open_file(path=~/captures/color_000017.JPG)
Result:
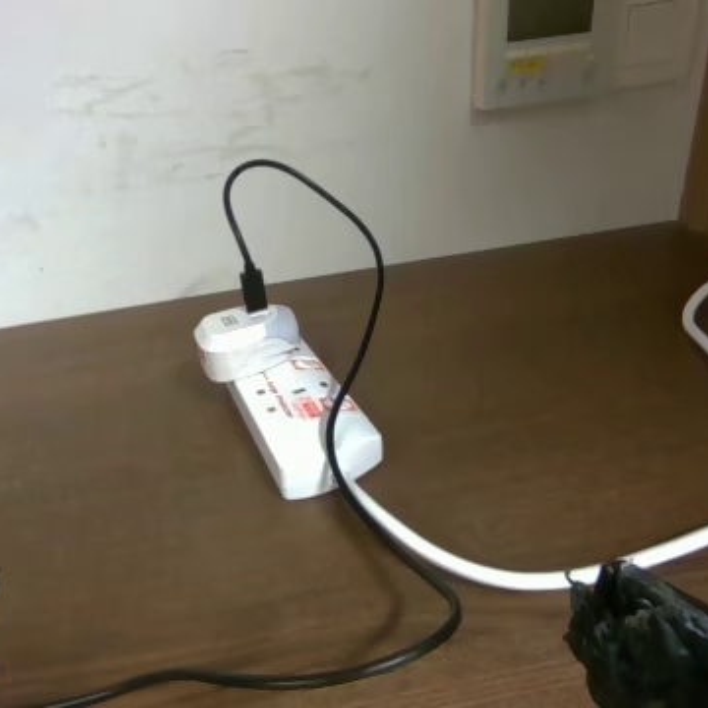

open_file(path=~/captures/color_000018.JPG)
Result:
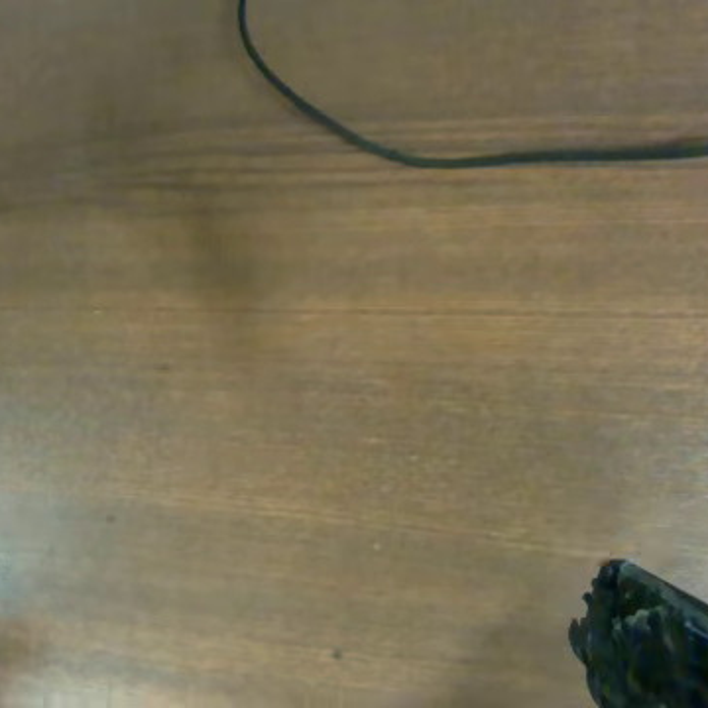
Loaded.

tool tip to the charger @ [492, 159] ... 0.288 meters.
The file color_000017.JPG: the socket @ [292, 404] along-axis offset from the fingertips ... 0.284 meters.
